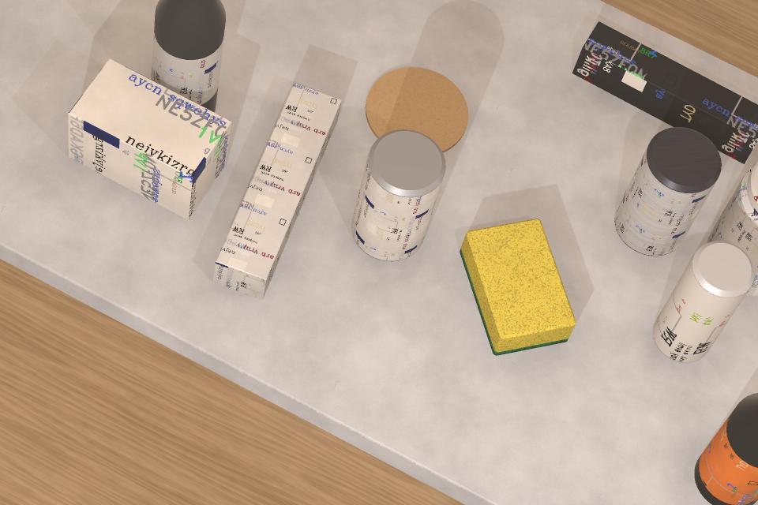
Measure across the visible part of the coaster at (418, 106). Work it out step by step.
Real span ≈ 9.4 cm
Edge pixels: (368, 96), (467, 117)
Span in the image = √((467 - 368)² + (117 - 96)²) = 101 px
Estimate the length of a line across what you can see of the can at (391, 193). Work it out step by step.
Real span ≈ 6.4 cm
Edge pixels: (361, 186), (434, 205)
Span in the image = √((434 - 361)² + (205 - 186)²) = 75 px
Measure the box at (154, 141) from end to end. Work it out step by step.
Real span ≈ 13.9 cm
Edge pixels: (77, 101), (218, 175)
Span in the image = √((218 - 77)² + (175 - 101)²) = 159 px
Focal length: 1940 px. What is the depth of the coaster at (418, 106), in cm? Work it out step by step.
Distance from the camera = focal length · real span / span in the image = 1940 · 9.4 / 101 = 180.6 cm
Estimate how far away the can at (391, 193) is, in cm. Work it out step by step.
Distance from the camera = focal length · real span / span in the image = 1940 · 6.4 / 75 = 165.5 cm
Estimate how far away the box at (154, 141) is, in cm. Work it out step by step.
Distance from the camera = focal length · real span / span in the image = 1940 · 13.9 / 159 = 169.6 cm
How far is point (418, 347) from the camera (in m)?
1.675
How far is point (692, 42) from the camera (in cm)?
289.1
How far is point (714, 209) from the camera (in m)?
1.784
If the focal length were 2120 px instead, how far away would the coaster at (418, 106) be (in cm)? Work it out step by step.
Distance from the camera = focal length · real span / span in the image = 2120 · 9.4 / 101 = 197.3 cm
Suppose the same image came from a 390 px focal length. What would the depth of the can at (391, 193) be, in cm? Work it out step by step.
Distance from the camera = focal length · real span / span in the image = 390 · 6.4 / 75 = 33.3 cm
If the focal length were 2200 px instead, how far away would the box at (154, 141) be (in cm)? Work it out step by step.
Distance from the camera = focal length · real span / span in the image = 2200 · 13.9 / 159 = 192.3 cm
